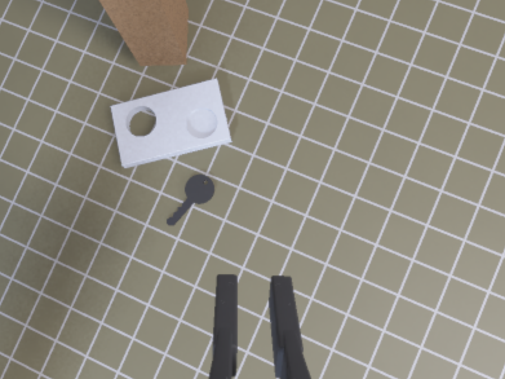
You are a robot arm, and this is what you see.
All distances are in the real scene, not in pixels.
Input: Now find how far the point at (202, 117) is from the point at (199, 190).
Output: Roughly 6.6 centimeters
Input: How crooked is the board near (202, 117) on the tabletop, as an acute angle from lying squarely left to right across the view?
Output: Roughly 13 deg
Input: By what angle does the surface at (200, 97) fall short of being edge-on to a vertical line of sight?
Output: Roughly 90 deg
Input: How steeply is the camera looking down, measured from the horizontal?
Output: Roughly 79 deg
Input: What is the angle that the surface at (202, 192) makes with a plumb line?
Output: Roughly 90 deg
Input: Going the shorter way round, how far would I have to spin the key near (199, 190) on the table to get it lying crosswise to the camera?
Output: Roughly 58 deg
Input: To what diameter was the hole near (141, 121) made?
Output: Roughly 2.8 centimeters
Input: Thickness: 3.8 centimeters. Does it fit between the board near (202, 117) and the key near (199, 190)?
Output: No
